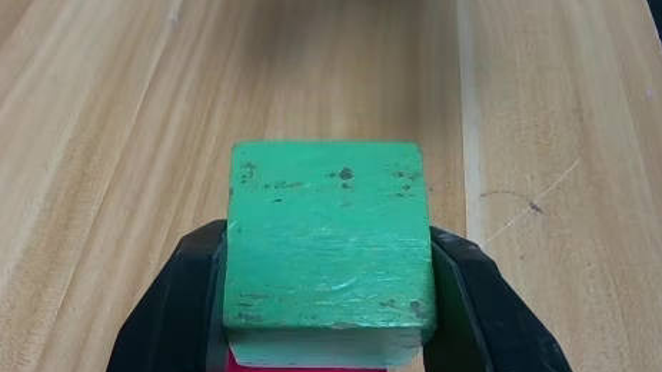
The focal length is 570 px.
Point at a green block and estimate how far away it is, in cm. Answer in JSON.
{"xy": [329, 266], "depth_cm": 10.5}
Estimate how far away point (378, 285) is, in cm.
10.3
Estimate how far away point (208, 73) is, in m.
0.260
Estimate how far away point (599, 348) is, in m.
0.174
